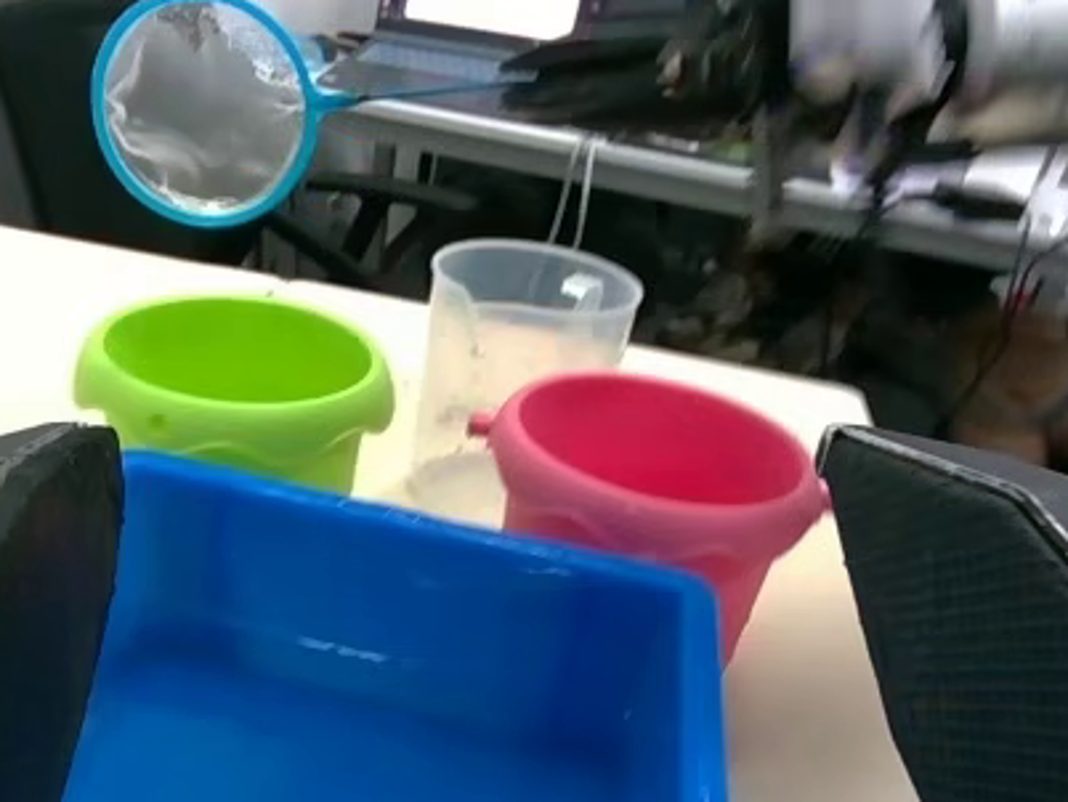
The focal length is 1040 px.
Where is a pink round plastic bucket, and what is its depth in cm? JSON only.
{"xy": [593, 447], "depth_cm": 39.6}
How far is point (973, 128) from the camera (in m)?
0.35
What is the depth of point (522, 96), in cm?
38.0
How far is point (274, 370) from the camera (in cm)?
40.7
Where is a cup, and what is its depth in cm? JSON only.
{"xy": [237, 367], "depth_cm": 40.5}
